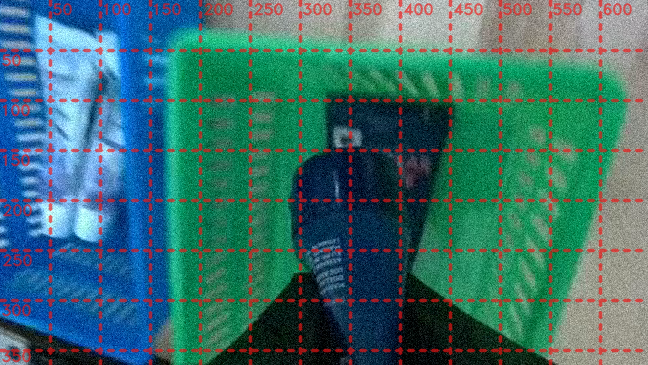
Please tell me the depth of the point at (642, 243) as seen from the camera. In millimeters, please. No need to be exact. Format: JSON {"result_mm": 160}
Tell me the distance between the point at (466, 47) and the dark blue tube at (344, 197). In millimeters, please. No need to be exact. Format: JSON {"result_mm": 101}
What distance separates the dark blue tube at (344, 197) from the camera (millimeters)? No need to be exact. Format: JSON {"result_mm": 88}
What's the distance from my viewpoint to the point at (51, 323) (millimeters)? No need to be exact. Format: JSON {"result_mm": 178}
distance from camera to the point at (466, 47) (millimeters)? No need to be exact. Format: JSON {"result_mm": 161}
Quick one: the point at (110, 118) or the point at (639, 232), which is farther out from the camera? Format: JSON {"result": "point at (110, 118)"}
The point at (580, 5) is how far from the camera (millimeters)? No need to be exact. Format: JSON {"result_mm": 147}
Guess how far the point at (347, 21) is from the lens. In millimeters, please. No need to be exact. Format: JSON {"result_mm": 171}
